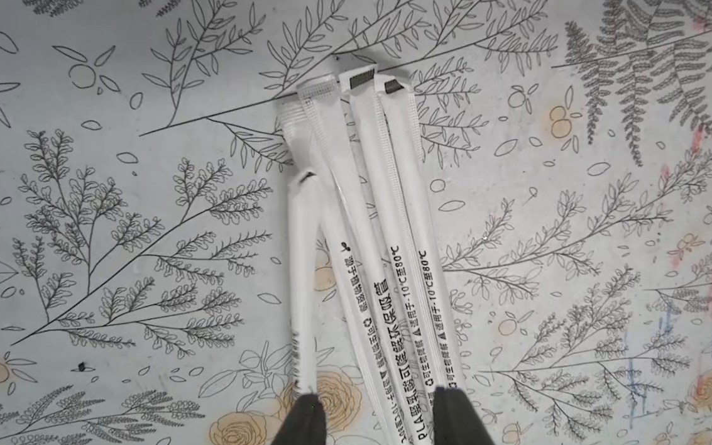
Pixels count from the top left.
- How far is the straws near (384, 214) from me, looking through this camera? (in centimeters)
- 17.3 cm
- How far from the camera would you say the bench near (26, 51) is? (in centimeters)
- 14.0 cm
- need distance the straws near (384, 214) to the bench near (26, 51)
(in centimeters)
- 13.4 cm
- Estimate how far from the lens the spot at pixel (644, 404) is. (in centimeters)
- 24.5 cm
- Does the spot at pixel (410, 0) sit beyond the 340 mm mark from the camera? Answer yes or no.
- No
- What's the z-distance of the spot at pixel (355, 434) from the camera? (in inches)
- 9.0 in
